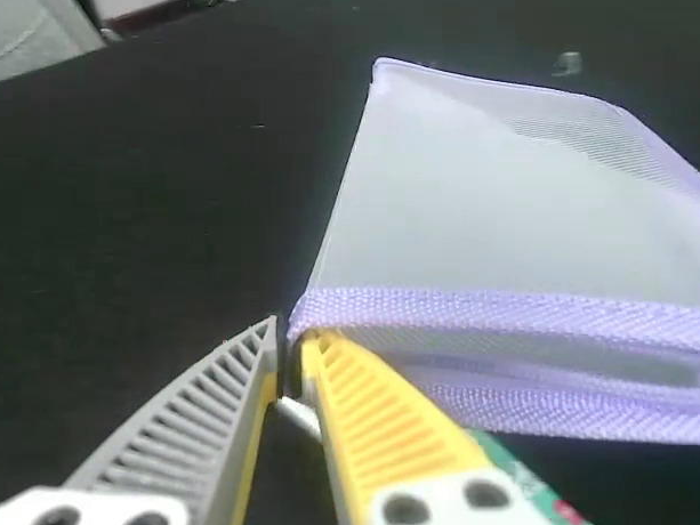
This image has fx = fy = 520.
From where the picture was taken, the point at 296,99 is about 0.308 m away.
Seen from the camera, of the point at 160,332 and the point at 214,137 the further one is the point at 214,137.
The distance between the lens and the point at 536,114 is 0.279 m.
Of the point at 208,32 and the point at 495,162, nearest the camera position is the point at 495,162.
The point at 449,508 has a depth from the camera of 0.072 m.
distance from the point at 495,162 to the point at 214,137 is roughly 0.152 m
